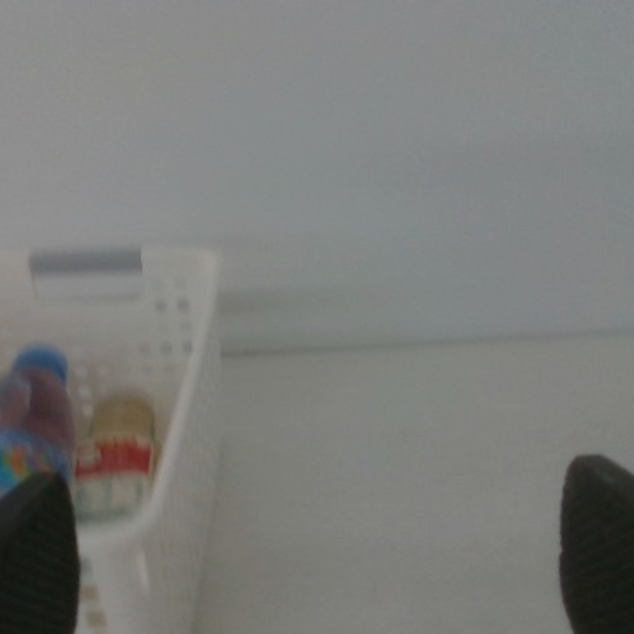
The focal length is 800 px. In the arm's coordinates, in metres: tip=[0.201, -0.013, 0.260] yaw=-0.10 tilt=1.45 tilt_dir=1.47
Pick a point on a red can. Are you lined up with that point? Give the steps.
Red can: at (115, 462)
Going straight down, the gripper lands: below the picture
Offset right in the picture ≈ -0.111 m
Offset up in the picture ≈ 0.268 m
Picture right, in the arm's axes = (cos(yaw), sin(yaw)) = (cos(-0.10), sin(-0.10)) = (0.995, -0.100)
Picture up, in the arm's axes = (-sin(yaw), cos(yaw)) = (0.100, 0.995)
Move = offset right × picture right + offset up × picture up = -0.111 × (0.995, -0.100) + 0.268 × (0.100, 0.995) = (-0.084, 0.278) m
New position = tip + move = (0.201, -0.013) + (-0.084, 0.278) = (0.117, 0.265) m
Distance to move = √((-0.084)² + 0.278²) = 0.290 m
Lined up (within 0.02 m)? 0.290 ≥ 0.02, so no
